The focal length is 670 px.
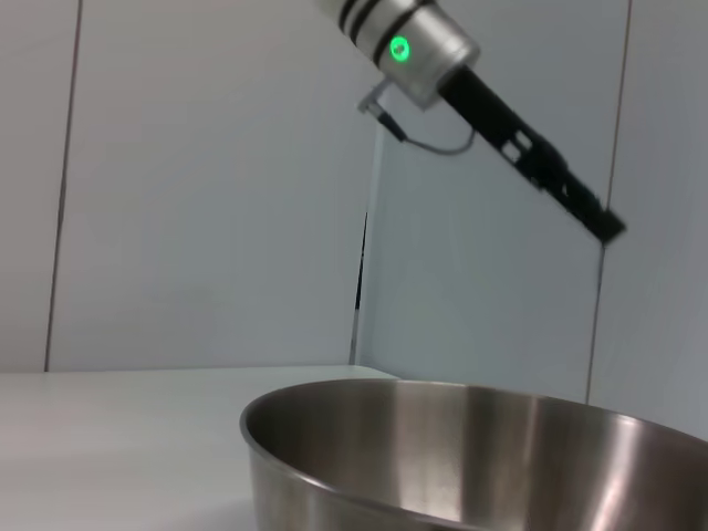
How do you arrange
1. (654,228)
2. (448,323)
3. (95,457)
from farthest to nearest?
(448,323) > (654,228) > (95,457)

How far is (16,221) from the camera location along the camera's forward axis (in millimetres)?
712

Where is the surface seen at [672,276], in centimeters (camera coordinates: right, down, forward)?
(28.7, 0.8, 62.4)

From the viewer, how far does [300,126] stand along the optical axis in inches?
34.58

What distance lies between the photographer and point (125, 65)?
75.7 cm

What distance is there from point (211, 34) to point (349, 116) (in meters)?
0.209

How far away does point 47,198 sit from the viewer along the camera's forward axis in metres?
0.726

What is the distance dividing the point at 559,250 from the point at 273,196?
36.3cm

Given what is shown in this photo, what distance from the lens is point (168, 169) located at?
79.0cm

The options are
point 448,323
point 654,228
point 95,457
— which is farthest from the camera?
point 448,323

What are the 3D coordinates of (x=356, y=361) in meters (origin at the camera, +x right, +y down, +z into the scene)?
(-0.007, 0.135, 0.955)

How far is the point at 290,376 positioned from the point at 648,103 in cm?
50.5

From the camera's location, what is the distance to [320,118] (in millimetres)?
893

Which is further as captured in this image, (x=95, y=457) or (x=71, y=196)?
(x=71, y=196)

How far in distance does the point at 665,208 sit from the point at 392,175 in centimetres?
38.6

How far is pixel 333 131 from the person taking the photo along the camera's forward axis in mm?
906

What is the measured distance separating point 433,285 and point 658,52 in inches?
14.43

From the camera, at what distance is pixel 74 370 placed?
2.462ft

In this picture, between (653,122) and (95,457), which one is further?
(653,122)

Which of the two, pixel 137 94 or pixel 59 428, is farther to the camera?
pixel 137 94

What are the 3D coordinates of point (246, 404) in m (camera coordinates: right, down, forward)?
(-0.118, 0.140, 0.685)

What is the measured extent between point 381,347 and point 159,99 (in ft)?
1.405

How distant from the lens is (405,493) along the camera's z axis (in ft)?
1.210
